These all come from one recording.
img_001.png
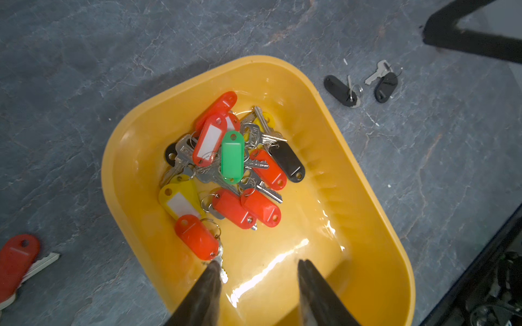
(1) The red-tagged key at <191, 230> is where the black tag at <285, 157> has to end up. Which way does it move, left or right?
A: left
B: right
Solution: A: left
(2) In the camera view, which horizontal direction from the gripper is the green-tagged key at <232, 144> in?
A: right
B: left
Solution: B: left
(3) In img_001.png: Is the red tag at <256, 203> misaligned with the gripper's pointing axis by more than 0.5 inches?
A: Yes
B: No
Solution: A: Yes
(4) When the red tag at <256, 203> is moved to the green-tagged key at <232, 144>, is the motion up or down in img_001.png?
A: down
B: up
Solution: B: up
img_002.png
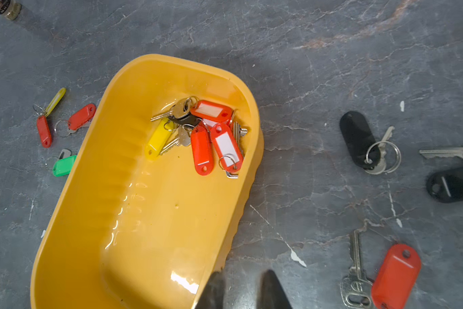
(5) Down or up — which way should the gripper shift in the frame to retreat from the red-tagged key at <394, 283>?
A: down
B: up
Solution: B: up
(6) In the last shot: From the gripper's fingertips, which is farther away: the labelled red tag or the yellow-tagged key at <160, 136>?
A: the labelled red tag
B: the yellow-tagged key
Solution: A: the labelled red tag
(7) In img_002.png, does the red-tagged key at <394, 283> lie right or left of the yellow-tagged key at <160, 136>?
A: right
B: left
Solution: A: right
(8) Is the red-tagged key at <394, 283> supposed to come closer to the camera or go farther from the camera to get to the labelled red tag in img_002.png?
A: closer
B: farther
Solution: B: farther
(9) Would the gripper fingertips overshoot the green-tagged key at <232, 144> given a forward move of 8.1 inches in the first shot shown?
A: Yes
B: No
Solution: A: Yes
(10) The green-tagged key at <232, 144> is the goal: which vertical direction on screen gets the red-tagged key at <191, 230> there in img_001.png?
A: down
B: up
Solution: B: up
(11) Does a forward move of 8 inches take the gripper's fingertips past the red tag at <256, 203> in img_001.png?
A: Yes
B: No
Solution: A: Yes
